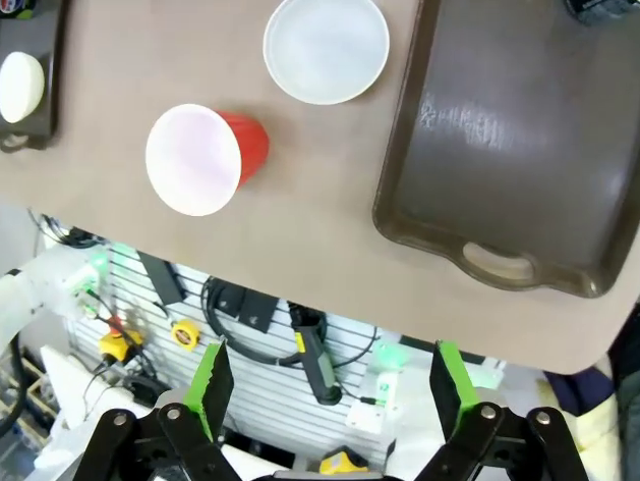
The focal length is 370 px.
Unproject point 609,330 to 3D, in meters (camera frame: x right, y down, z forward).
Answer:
(0.369, 0.112, 0.356)

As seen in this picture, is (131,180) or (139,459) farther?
(131,180)

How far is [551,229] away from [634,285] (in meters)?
0.153

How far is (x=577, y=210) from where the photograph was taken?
1.054 ft

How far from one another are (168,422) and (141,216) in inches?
17.50

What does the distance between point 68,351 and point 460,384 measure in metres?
1.171

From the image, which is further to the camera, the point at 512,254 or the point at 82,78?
the point at 82,78

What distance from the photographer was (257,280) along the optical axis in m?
0.458

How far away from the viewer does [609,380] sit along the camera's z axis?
0.798 m

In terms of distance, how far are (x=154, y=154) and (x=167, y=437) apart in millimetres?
285

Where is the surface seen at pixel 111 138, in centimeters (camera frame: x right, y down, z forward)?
(-28.9, -14.3, 44.2)

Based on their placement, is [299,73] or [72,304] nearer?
[299,73]

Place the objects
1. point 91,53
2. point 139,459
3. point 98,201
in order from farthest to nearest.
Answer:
point 98,201 → point 91,53 → point 139,459

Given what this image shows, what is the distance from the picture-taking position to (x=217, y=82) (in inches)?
14.91

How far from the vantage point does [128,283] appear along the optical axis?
72.4 cm

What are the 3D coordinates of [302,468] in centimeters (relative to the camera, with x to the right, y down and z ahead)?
(-4.3, 55.9, 78.9)

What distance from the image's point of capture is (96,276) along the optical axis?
0.716 metres

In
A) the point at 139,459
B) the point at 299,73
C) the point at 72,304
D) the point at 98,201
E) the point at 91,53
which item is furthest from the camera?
the point at 72,304

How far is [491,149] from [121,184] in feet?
1.534

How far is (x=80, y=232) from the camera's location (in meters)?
0.678

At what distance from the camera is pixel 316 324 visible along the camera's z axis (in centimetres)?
58.7

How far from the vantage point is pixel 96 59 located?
0.404 metres

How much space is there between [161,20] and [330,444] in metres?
0.852
